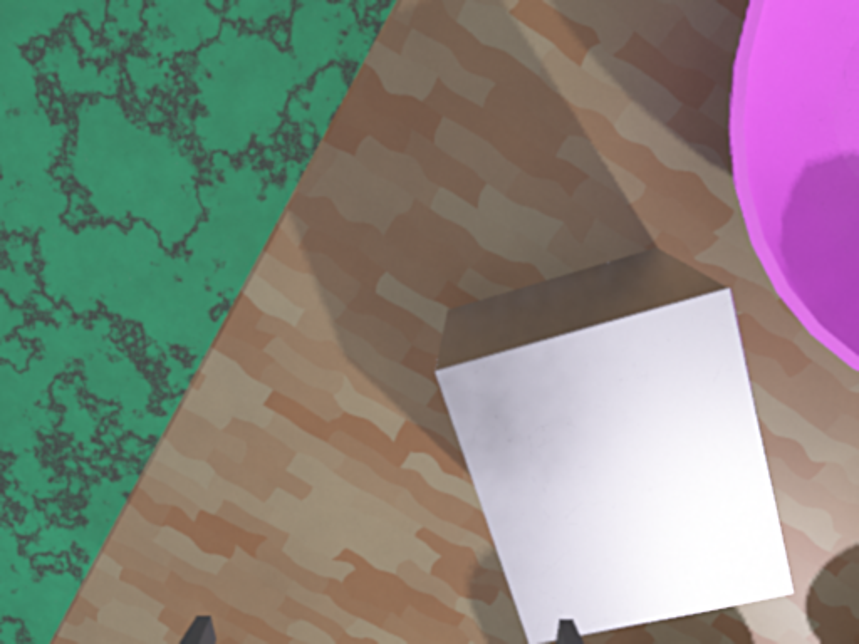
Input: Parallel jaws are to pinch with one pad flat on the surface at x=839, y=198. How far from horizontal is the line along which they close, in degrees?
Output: 79
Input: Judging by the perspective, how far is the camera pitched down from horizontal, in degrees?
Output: 73
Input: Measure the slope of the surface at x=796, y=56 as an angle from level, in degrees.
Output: 37
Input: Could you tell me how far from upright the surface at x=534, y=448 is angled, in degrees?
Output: 90
